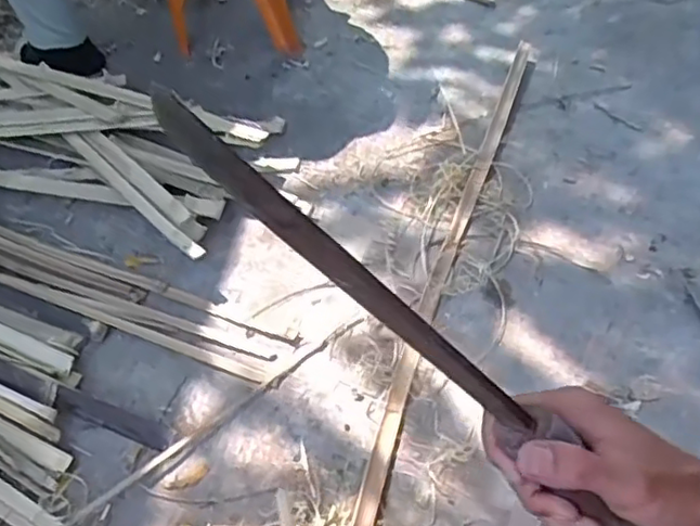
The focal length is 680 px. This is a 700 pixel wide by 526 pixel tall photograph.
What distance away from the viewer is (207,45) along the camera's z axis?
1679 millimetres

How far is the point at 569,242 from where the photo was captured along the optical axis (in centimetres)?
118.6

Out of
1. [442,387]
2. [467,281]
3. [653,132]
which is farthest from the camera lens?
[653,132]

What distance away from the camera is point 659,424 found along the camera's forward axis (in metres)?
0.97

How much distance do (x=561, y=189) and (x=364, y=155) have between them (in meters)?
0.38

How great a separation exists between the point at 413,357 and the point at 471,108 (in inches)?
24.41

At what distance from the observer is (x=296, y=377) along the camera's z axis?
1.04 metres

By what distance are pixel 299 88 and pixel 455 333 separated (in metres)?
0.76

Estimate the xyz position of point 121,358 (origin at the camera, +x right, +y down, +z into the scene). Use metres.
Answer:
(-0.371, 0.155, 1.098)

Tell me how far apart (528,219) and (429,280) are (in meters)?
0.23

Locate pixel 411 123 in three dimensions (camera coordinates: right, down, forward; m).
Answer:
(0.124, -0.284, 1.402)

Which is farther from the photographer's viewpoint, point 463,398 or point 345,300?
point 345,300

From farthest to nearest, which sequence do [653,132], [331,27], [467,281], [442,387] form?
[331,27], [653,132], [467,281], [442,387]

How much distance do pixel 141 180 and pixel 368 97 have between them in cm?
51.8

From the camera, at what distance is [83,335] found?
111.9cm

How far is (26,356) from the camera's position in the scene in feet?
3.48

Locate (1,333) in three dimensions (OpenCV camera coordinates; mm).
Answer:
(-570, 115, 1097)

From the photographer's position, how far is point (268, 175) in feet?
4.35

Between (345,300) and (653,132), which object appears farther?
(653,132)

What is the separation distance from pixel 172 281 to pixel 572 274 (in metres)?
0.68

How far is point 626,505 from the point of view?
0.36 m

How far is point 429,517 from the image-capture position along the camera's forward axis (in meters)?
0.89

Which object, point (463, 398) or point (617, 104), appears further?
point (617, 104)
